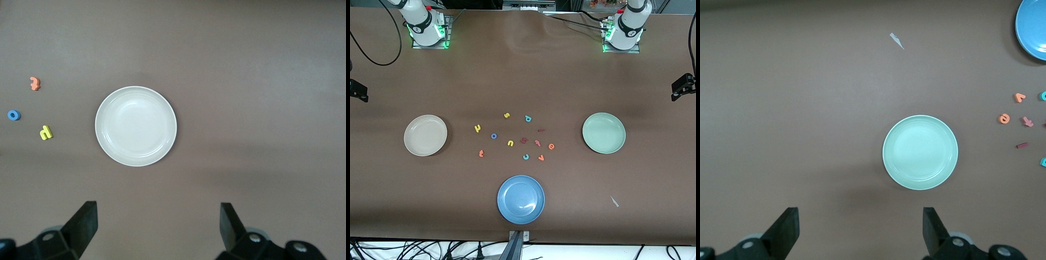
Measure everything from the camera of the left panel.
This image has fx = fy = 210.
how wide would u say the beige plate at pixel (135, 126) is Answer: 20.1 cm
